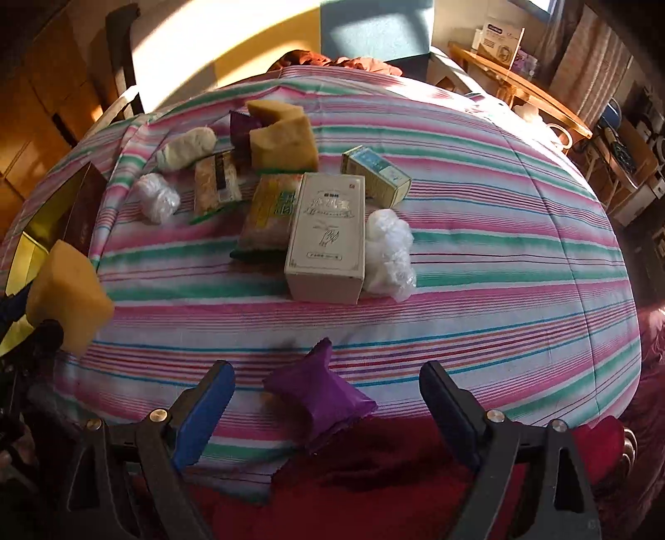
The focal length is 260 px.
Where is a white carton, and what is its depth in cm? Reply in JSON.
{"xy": [328, 233], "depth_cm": 17.4}
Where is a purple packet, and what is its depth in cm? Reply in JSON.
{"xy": [319, 399], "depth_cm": 14.8}
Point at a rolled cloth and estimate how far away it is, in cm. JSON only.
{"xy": [186, 148], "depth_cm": 22.9}
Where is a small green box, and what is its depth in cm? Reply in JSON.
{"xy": [376, 175], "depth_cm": 22.3}
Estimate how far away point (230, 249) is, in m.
0.225
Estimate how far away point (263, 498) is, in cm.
14.3
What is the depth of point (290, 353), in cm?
19.0
